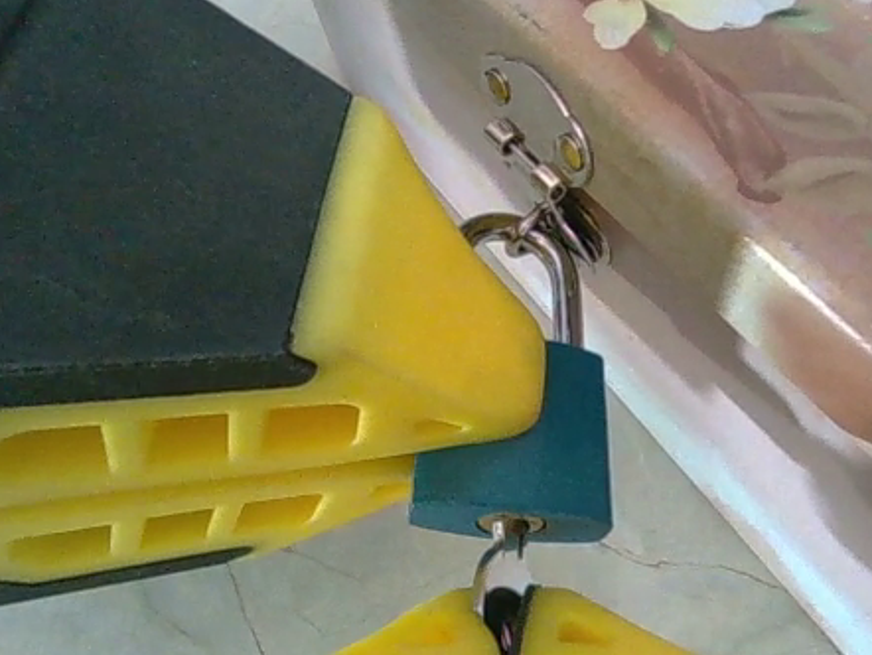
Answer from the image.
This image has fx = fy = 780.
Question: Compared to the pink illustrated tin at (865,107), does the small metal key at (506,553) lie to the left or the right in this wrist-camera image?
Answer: Left.

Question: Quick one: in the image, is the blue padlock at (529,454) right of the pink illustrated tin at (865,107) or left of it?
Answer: Left.

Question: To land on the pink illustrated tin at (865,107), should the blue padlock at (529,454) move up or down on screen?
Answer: Up.

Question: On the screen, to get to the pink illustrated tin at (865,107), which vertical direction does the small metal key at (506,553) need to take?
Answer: Up.

